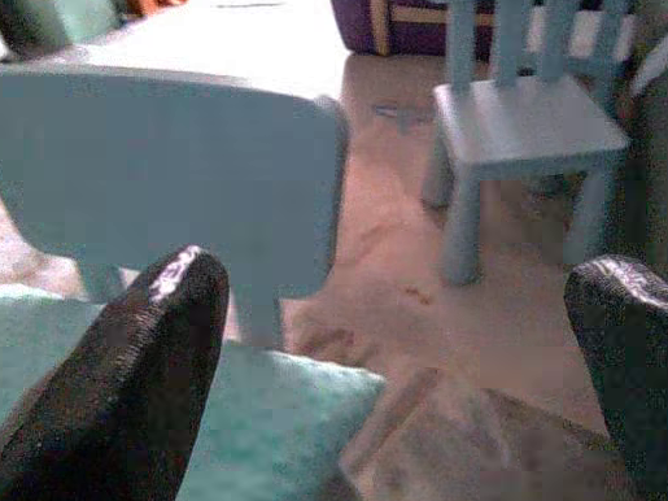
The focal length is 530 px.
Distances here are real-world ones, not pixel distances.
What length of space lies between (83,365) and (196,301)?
0.063ft

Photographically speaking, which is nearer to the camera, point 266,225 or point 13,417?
point 13,417

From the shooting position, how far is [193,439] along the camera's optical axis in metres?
0.086

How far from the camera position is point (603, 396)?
0.094 m

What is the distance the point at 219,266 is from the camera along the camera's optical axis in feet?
0.325

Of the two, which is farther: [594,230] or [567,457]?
[594,230]

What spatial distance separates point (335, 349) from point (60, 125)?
0.669 meters

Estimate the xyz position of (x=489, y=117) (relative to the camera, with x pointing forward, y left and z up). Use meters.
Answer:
(0.984, -0.294, 0.251)

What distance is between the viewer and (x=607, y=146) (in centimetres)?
87.9

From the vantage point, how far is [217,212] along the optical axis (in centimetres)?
44.3

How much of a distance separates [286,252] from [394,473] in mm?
542

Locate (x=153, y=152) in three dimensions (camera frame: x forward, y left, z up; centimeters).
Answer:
(43.0, 14.5, 7.9)

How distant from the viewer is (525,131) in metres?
0.934

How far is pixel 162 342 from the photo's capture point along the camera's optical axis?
2.86 inches

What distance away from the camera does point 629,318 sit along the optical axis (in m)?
0.080

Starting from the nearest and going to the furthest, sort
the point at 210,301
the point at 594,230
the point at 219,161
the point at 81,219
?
the point at 210,301 → the point at 219,161 → the point at 81,219 → the point at 594,230

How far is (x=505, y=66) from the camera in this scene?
41.42 inches

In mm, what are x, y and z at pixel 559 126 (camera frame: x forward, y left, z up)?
(935, -407, 223)

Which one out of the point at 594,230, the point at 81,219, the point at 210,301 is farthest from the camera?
the point at 594,230

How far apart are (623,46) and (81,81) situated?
1.115m

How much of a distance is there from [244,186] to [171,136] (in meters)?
0.068

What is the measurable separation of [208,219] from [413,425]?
0.585m

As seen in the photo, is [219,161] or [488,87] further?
[488,87]
